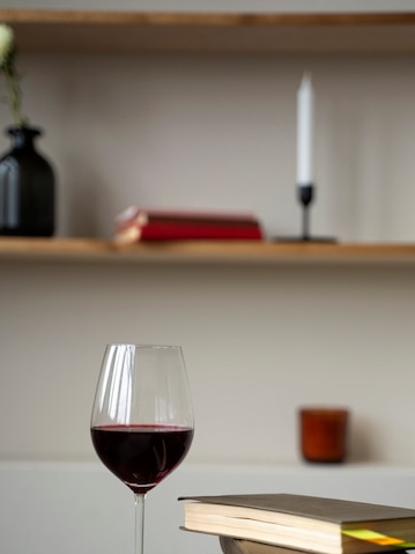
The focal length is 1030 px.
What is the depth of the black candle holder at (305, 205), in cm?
218.6
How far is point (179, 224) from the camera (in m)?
2.121
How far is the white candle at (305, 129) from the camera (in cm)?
214.8
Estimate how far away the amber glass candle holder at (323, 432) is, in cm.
221.9
